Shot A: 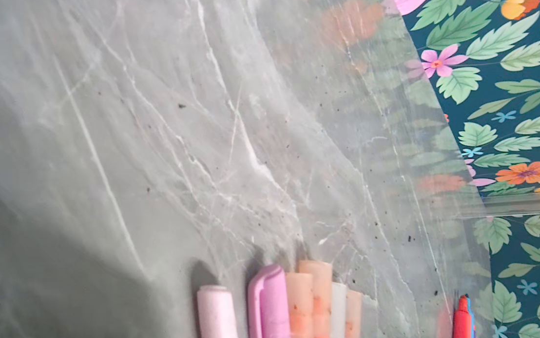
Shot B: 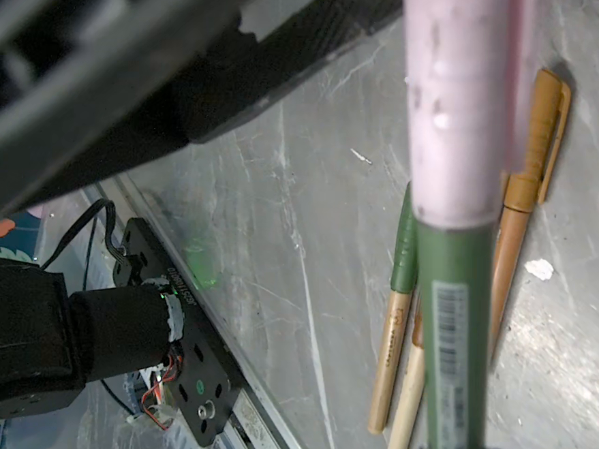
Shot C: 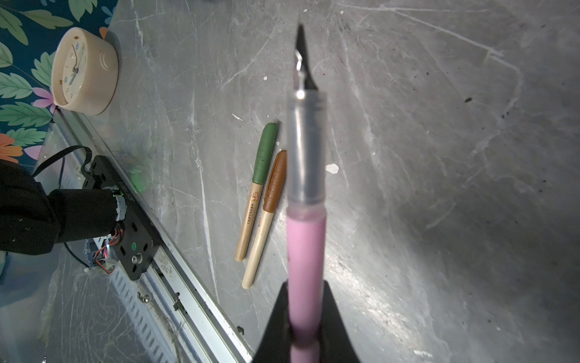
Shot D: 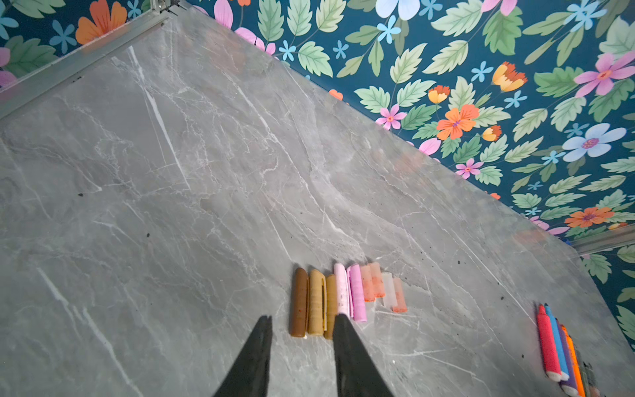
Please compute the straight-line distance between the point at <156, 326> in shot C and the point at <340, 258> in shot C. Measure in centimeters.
25.9 cm
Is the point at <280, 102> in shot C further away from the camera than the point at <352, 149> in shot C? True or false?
true
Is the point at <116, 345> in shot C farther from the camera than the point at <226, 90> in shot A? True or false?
true
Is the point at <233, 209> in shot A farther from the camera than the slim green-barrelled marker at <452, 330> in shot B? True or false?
true
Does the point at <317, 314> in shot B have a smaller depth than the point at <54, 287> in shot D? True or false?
false
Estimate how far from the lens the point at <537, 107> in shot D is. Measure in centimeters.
43.3 cm
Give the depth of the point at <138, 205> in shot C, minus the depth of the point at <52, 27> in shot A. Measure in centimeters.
21.0 cm
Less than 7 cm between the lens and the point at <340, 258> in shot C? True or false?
false
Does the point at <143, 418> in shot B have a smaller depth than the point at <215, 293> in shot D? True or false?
false
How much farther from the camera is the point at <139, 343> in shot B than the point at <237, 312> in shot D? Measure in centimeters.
20.6 cm
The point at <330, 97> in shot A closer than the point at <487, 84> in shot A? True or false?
true
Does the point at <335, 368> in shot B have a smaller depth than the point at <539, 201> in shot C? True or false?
false
